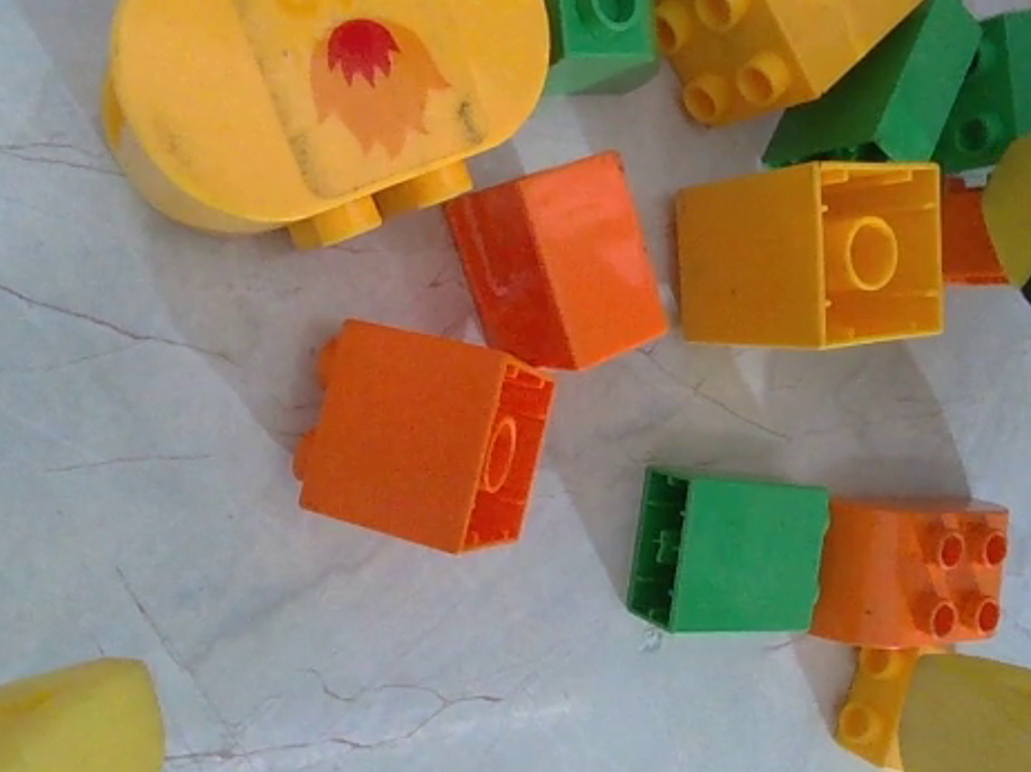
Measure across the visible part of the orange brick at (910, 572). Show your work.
Physical size ≈ 3.3 cm
Opposite edges: (904, 645), (917, 500)
Size in pixels = √((917 − 904)² + (645 − 500)²) = 146 px
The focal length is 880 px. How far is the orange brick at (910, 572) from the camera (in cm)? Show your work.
Distance from the camera = focal length × physical size ÷ size in pixels = 880 × 3.3 ÷ 146 = 19.9 cm
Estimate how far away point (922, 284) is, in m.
0.161
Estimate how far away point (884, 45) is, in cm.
17.6
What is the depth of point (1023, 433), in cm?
24.4
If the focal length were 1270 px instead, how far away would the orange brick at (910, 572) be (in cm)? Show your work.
Distance from the camera = focal length × physical size ÷ size in pixels = 1270 × 3.3 ÷ 146 = 28.7 cm
